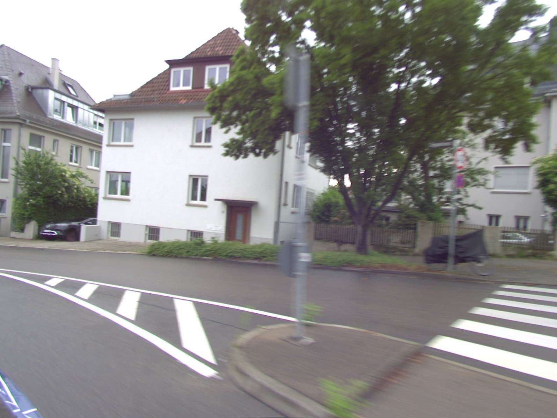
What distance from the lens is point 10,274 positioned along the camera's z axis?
873 centimetres

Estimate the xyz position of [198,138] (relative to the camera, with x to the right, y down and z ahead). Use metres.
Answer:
(-4.40, -3.77, 19.01)

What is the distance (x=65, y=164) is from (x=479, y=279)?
27.5 meters

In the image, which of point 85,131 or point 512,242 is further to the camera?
point 85,131

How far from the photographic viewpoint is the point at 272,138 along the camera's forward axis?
36.3 feet

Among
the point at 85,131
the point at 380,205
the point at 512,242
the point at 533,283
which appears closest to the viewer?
the point at 533,283

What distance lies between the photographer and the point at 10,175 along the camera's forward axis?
72.0 feet

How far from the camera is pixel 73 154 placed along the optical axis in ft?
87.9

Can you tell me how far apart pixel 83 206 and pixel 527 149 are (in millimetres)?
24173

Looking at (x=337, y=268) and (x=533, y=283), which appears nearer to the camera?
(x=533, y=283)

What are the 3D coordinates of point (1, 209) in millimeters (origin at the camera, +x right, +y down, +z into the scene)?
(-18264, 33, 22880)

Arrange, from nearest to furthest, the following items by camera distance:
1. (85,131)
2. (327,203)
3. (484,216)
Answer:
(327,203)
(484,216)
(85,131)

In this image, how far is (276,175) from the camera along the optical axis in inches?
654

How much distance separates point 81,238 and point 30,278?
40.4 ft

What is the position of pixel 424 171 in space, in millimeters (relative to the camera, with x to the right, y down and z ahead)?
(7079, -1774, 16791)

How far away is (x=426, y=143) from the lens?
34.8ft

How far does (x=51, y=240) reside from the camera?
2047 centimetres

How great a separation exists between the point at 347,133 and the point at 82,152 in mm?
24609

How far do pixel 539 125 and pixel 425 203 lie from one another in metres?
6.70

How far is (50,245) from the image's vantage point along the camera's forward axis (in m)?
18.1

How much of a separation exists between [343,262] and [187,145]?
11.3 meters

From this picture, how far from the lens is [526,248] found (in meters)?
14.3

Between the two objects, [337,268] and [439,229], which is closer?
[337,268]
